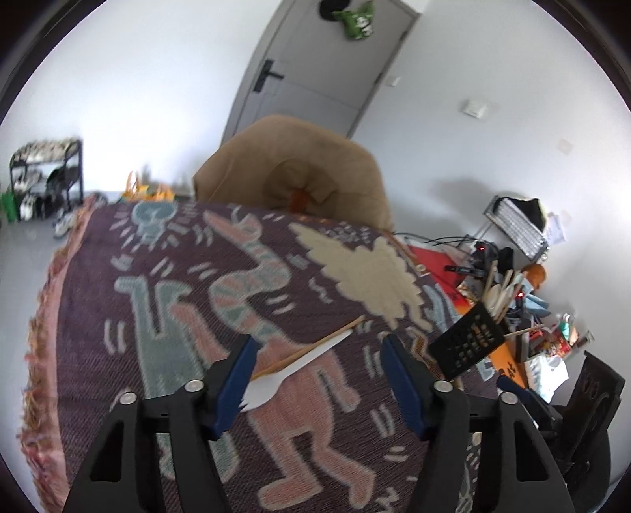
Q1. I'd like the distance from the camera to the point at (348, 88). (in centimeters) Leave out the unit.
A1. 126.7

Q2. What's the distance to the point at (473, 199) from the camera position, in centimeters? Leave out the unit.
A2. 84.8

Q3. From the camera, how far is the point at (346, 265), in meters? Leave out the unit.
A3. 0.421

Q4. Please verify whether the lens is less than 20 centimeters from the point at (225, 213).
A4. no

